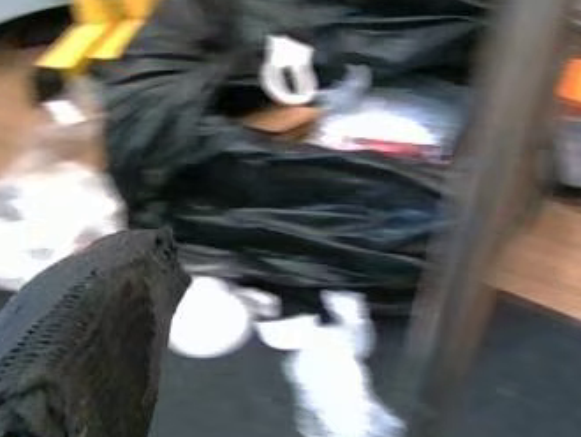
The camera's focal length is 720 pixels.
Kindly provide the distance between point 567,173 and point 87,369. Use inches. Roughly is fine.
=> 40 inches
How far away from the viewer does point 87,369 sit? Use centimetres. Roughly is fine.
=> 7 centimetres
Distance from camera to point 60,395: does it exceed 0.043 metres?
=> Yes
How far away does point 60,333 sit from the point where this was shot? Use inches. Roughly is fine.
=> 3 inches
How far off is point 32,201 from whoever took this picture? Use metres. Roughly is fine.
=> 0.97 metres
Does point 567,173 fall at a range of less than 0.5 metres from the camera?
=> No
